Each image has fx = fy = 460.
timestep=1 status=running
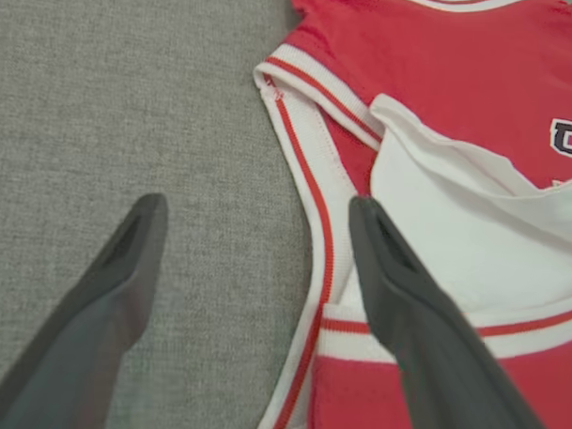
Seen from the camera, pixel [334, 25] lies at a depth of 20.7 cm.
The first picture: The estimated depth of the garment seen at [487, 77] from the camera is 23.6 cm.
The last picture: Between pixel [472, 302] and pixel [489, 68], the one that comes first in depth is pixel [472, 302].
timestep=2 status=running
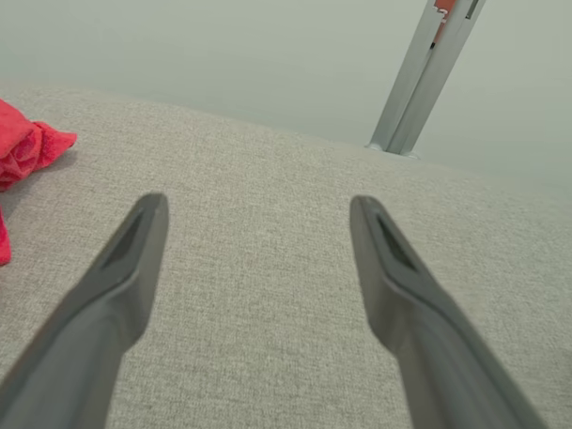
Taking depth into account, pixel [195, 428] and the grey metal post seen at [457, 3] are 66.5 cm apart.
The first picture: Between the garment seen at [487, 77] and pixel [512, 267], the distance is 10.1 cm.
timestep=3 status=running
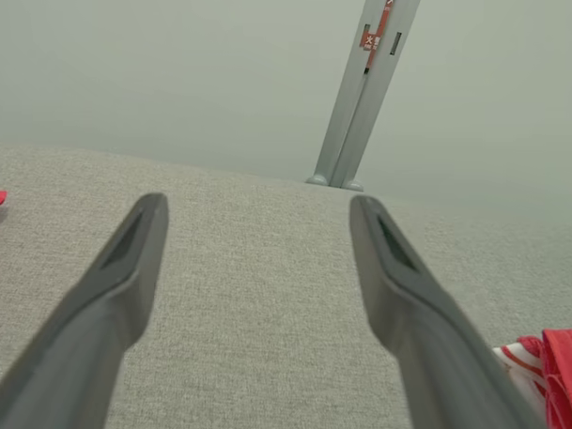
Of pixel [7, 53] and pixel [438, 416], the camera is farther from pixel [7, 53].
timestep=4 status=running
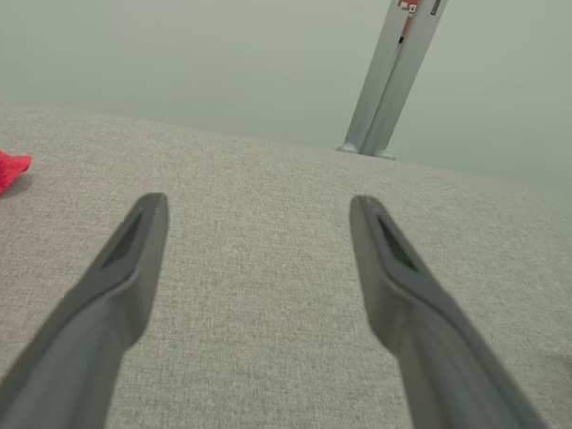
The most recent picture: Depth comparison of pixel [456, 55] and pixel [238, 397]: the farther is pixel [456, 55].
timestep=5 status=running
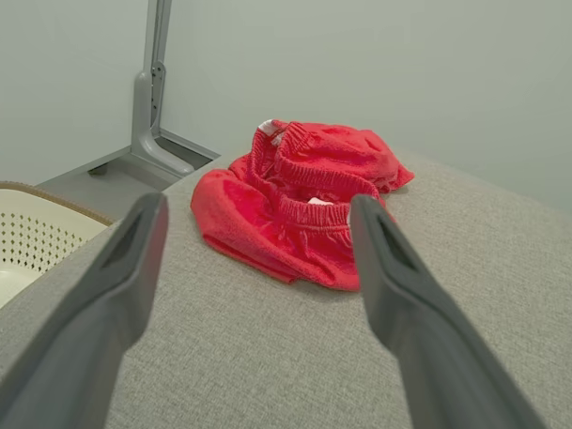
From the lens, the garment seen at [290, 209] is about 31.2 cm away.
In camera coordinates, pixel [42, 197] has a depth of 64.2 cm.
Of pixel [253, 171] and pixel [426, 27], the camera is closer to pixel [253, 171].
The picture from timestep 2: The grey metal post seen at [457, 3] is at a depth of 65.1 cm.
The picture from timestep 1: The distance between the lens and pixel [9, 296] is 13.5 cm.
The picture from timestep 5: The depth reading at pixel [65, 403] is 6.3 cm.
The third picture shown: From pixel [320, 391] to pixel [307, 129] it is 55.4 cm.
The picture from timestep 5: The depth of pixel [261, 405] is 24.4 cm.
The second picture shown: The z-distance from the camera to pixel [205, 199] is 30.5 cm.
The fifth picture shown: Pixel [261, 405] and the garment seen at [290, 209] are 12.4 cm apart.
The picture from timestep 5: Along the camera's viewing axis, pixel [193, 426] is 22.9 cm out.
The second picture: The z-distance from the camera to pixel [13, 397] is 6.0 cm.
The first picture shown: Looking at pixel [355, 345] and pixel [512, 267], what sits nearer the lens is pixel [355, 345].
